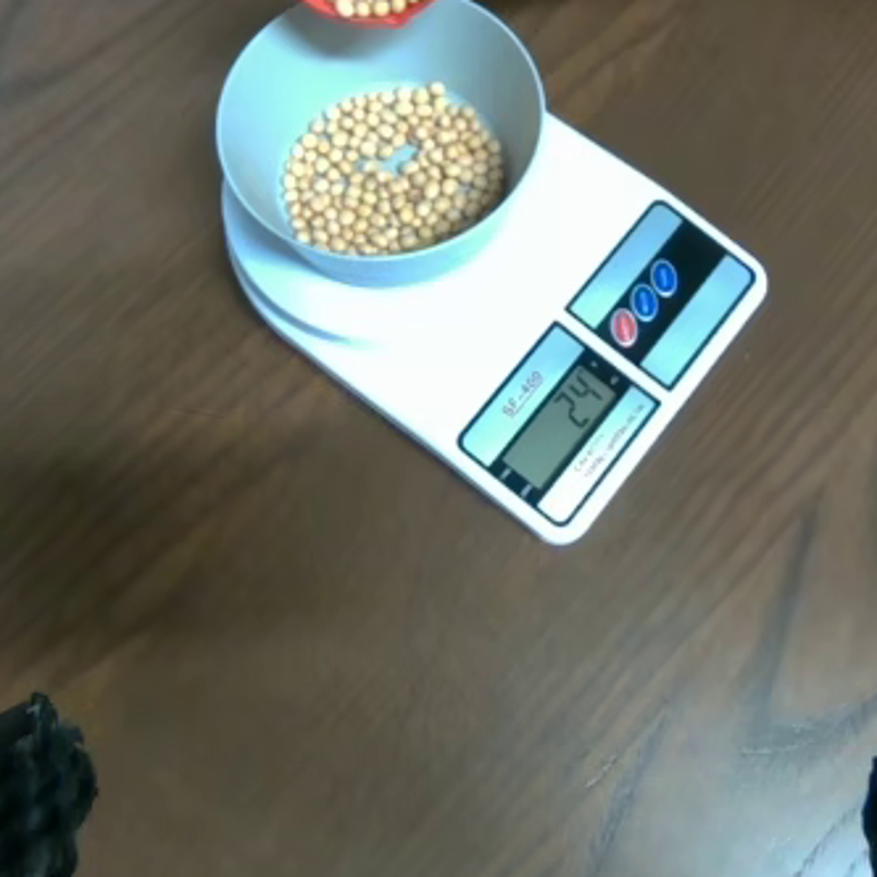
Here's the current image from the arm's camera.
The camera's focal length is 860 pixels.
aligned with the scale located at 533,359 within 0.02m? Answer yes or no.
no
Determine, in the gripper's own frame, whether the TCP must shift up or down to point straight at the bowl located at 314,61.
up
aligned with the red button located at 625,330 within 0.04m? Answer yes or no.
no
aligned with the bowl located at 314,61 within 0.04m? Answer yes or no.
no
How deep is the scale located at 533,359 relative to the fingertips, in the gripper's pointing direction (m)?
~0.259m
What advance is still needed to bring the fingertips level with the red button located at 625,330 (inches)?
~10.6in
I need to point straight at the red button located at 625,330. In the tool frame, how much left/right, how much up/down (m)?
right by 0.059m, down by 0.035m
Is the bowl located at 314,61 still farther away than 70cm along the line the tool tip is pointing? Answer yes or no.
no
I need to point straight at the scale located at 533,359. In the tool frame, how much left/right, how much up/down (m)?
right by 0.021m, down by 0.044m
